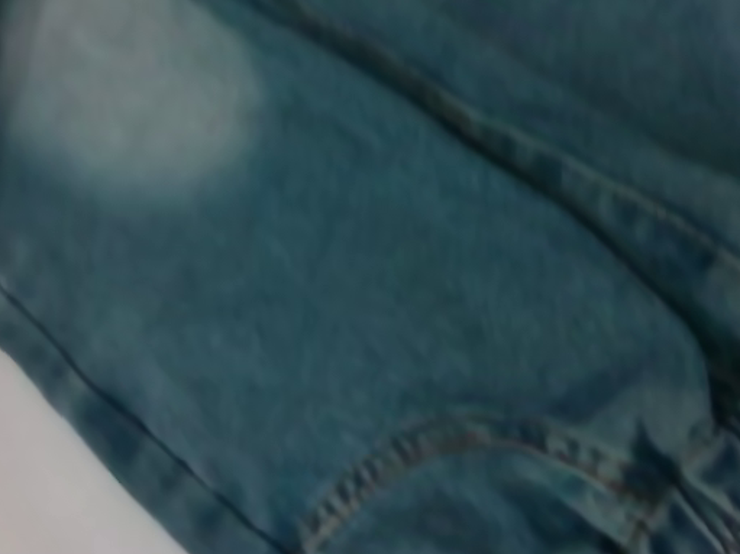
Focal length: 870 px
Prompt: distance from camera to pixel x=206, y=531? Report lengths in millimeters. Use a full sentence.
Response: Pixel x=206, y=531 lies at roughly 288 mm from the camera.

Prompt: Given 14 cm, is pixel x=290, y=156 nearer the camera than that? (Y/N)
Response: N

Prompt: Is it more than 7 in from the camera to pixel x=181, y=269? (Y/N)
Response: Y

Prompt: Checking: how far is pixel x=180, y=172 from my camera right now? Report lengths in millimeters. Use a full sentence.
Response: The estimated depth of pixel x=180, y=172 from the camera is 333 mm.

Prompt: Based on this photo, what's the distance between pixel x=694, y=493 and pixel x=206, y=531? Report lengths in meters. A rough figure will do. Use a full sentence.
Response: The distance of pixel x=694, y=493 from pixel x=206, y=531 is about 0.15 m.

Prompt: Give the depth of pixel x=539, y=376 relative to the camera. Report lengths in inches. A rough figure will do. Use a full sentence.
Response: Pixel x=539, y=376 sits 11 in from the camera.

